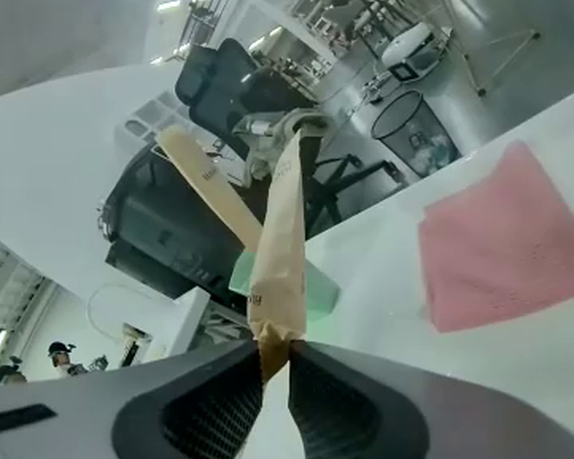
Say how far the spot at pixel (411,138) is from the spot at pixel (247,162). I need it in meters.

about 0.817 m

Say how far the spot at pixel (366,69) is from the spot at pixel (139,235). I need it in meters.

about 2.914 m

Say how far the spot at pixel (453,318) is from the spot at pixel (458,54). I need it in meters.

about 1.705 m

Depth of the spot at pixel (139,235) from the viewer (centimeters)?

about 120.8 cm

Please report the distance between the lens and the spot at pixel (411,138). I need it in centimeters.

about 85.1 cm

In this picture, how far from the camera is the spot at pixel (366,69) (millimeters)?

about 2471 mm

